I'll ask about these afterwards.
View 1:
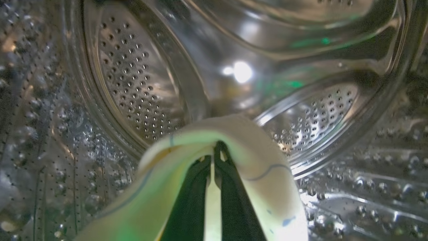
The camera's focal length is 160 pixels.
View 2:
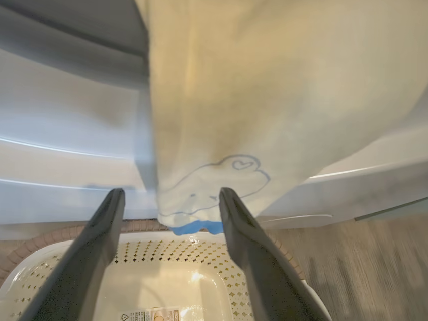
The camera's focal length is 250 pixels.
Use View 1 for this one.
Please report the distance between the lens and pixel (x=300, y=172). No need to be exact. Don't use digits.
thirty-one centimetres

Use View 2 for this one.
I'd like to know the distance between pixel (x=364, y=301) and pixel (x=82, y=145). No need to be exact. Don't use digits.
fifty-three centimetres

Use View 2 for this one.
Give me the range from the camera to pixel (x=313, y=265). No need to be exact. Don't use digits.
forty-five centimetres

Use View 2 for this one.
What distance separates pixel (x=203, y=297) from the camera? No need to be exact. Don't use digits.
thirty-five centimetres

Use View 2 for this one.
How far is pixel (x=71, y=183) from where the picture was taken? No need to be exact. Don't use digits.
fourteen centimetres

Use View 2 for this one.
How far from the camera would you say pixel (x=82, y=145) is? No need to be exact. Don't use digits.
thirteen centimetres

